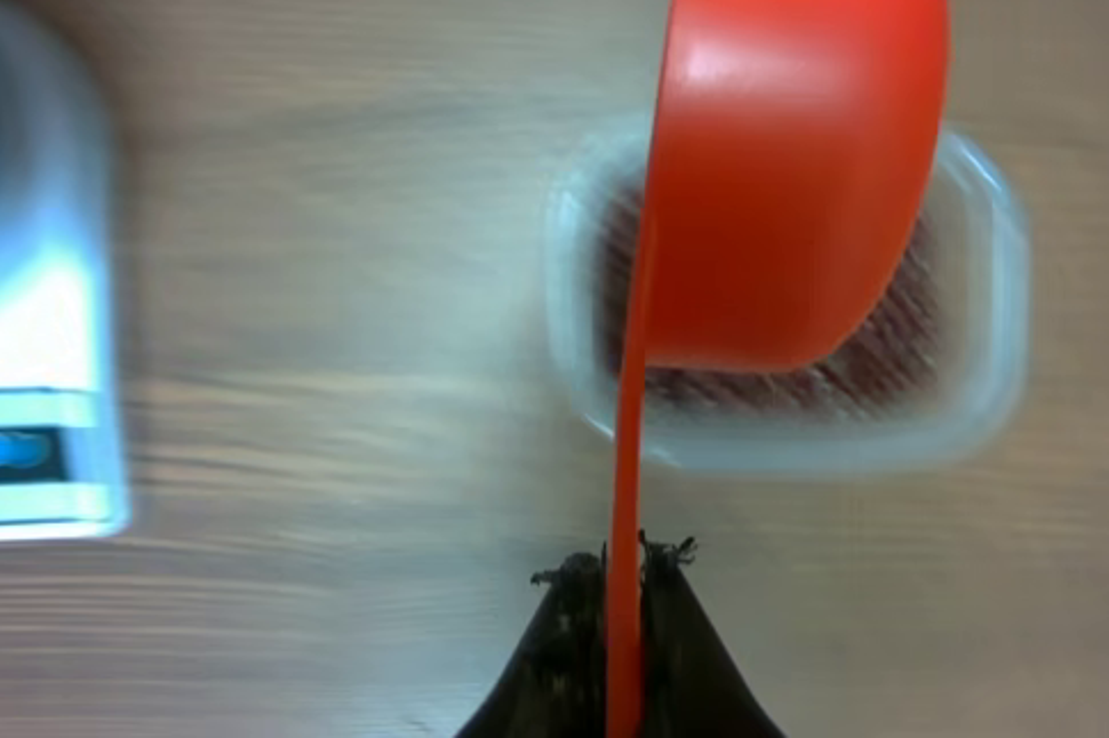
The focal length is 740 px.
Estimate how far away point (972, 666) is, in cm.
34.1
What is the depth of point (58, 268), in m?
0.276
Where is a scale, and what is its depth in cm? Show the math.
Location: (17, 416)
Opposite edges: (21, 14), (21, 538)
Span in pixels = 538 - 14 = 524 px
Physical span: about 20.2 cm
Depth = focal length * physical span / span in pixels = 740 * 20.2 / 524 = 28.5 cm
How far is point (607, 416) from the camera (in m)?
0.320
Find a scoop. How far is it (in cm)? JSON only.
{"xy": [799, 101], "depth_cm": 9.5}
